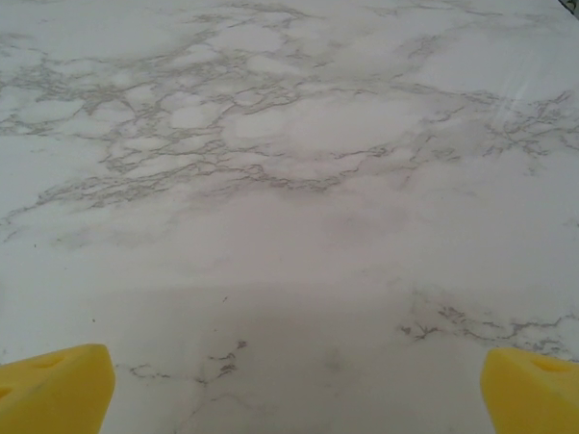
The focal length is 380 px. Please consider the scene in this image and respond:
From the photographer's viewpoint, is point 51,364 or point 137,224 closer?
point 51,364

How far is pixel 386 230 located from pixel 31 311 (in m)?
0.163

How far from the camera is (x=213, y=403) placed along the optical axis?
0.454 feet

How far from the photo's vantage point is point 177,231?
0.186 m

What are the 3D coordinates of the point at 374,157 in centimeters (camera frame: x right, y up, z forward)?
(4.9, 3.4, 21.4)

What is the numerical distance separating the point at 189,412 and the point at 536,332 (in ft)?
0.461

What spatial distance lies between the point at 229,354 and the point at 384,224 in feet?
0.309

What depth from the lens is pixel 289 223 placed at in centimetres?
18.7

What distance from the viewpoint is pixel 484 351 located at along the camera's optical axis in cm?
14.7

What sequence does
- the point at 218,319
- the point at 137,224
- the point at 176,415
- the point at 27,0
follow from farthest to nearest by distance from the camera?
1. the point at 27,0
2. the point at 137,224
3. the point at 218,319
4. the point at 176,415

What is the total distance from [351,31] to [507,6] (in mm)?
150

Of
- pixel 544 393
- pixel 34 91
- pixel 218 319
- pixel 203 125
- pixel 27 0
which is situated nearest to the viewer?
pixel 544 393

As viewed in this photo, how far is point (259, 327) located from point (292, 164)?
95 mm

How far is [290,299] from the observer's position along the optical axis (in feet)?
0.533

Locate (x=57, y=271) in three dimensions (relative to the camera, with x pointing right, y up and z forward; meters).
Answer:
(-0.106, -0.025, 0.173)

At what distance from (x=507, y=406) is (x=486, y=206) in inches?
5.13

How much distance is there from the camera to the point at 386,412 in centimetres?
13.5

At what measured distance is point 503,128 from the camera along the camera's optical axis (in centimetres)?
22.8

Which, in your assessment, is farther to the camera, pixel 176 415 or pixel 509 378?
pixel 176 415

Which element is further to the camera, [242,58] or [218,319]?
[242,58]

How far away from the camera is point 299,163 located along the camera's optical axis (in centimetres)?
21.2

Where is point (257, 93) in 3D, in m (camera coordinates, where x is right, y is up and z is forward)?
(-0.022, 0.083, 0.252)

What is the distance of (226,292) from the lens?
165 mm
